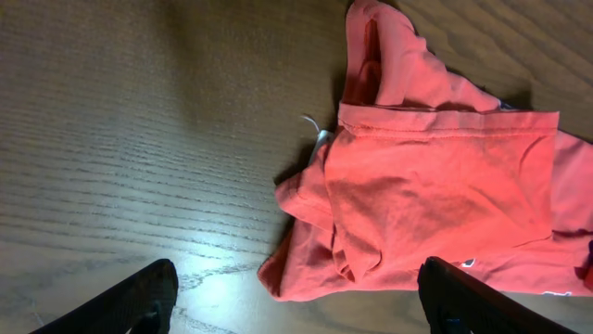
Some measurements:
Question: Along the viewing direction, how far away is the spot at pixel (390,123)?
a. 12 in
b. 8 in
Answer: b

Question: Which sits further from the lens, the spot at pixel (343,276) or the spot at pixel (235,63)?
a. the spot at pixel (343,276)
b. the spot at pixel (235,63)
Answer: a

Question: Calculate the distance from the spot at pixel (235,63) to the spot at pixel (390,123).
a. 7 in
b. 22 in
c. 13 in
d. 4 in
Answer: d

Question: How far is the spot at pixel (6,282) to the spot at pixel (265,215)?
a. 6 in
b. 18 in
c. 11 in
Answer: a

Question: Depth estimate for the spot at pixel (383,208), please.
a. 4 in
b. 6 in
c. 9 in
Answer: c

Question: Camera distance of the spot at pixel (281,209)?
a. 13 in
b. 9 in
Answer: b

Question: Please tell me the depth of the spot at pixel (6,282) as seen from the camera.
a. 12 in
b. 20 in
c. 4 in
d. 7 in
Answer: d

Question: Please report the distance between the lens and the spot at pixel (265,215).
a. 6 in
b. 4 in
c. 9 in
d. 13 in
Answer: c

